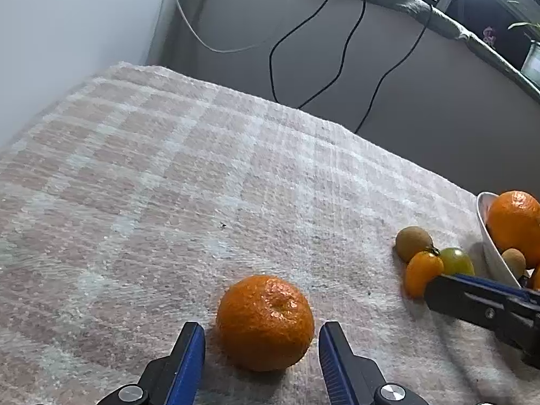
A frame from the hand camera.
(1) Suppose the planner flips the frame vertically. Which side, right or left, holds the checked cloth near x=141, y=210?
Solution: left
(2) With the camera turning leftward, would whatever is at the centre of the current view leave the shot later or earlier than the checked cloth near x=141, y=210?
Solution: earlier
